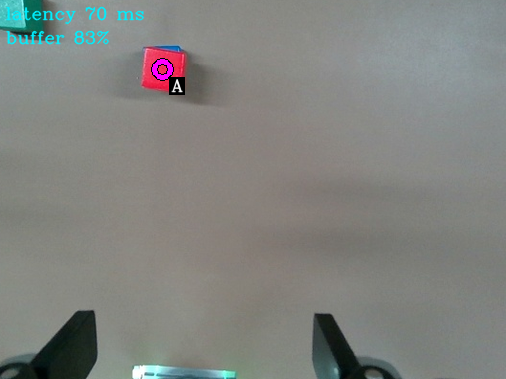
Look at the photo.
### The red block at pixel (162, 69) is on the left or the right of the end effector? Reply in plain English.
Left, as far as I can tell.

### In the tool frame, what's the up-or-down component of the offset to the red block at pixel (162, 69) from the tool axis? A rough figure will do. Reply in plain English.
Should be 7 inches up.

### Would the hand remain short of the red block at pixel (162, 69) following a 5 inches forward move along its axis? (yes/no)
yes

